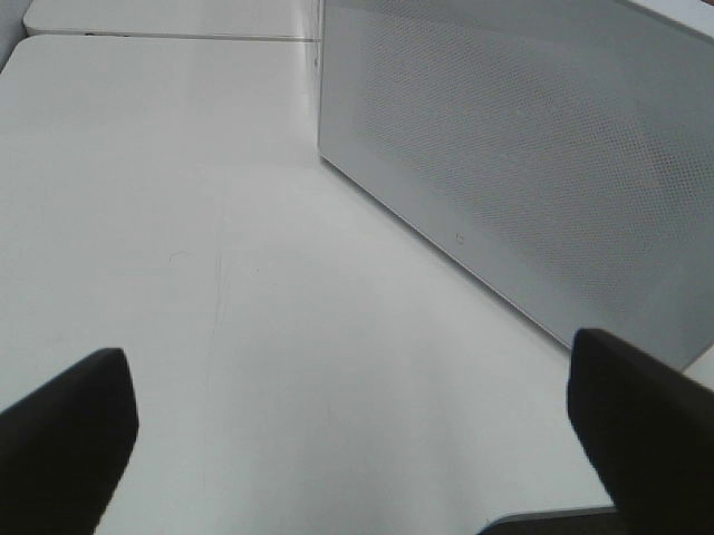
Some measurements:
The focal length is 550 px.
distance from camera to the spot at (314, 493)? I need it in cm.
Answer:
35.6 cm
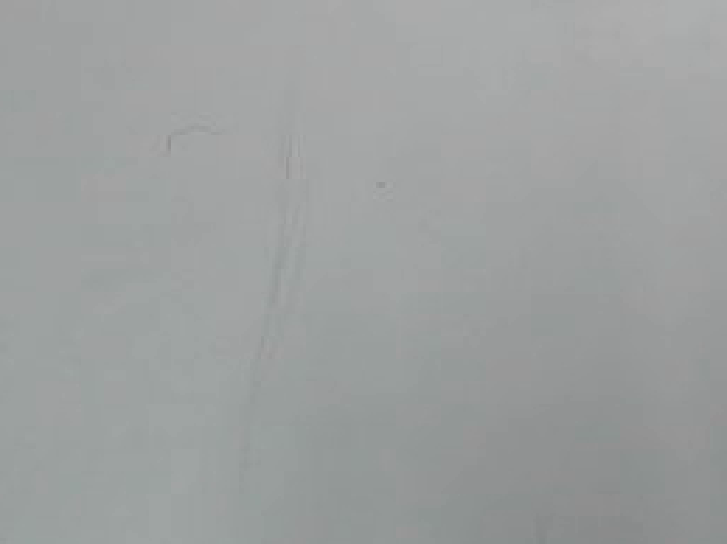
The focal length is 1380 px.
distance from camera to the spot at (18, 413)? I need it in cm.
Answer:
41.1 cm
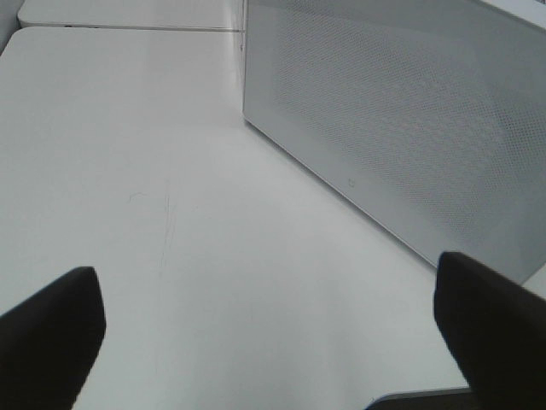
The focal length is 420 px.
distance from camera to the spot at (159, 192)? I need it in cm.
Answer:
47.8 cm
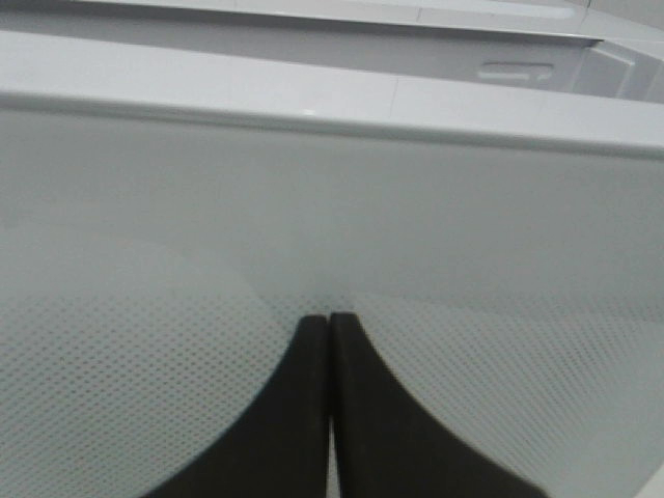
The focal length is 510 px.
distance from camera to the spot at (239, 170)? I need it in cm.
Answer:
10.4 cm
